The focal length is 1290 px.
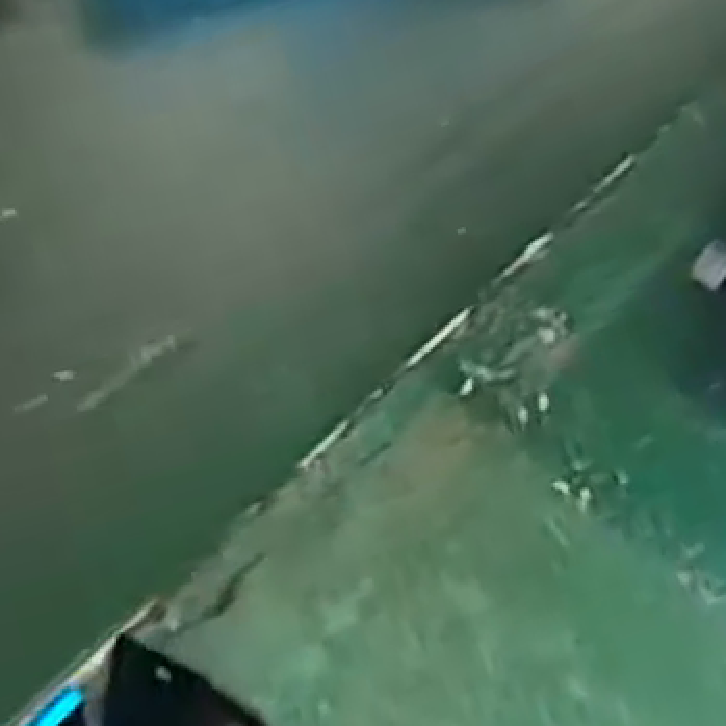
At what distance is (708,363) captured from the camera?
466mm

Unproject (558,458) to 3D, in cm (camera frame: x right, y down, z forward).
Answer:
(6.4, 3.1, 43.0)

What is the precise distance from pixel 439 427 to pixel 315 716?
10.7cm

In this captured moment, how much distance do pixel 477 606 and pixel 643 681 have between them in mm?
52

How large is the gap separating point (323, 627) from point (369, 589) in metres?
0.018

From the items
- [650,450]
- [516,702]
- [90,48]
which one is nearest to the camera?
[516,702]

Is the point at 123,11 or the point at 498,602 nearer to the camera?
the point at 498,602

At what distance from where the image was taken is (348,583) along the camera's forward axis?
39.0cm

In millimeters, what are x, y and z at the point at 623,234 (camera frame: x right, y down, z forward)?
(100, -50, 500)

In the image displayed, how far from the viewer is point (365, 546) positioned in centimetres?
39.8

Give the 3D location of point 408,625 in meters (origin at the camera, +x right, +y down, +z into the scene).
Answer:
(0.013, 0.075, 0.385)

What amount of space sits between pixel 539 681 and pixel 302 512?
85mm

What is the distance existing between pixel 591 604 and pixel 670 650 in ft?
0.084

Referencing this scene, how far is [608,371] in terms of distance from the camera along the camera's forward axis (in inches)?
17.95

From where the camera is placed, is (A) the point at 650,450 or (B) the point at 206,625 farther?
(A) the point at 650,450

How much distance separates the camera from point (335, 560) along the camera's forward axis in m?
0.394

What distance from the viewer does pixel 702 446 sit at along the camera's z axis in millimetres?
441

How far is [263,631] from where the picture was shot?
379 millimetres

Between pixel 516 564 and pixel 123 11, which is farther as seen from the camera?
pixel 123 11

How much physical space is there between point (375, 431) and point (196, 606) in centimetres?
8.4

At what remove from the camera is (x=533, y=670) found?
38.3 centimetres

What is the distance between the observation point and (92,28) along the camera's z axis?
58.9 cm

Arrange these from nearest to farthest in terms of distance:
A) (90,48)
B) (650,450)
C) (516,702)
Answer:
1. (516,702)
2. (650,450)
3. (90,48)
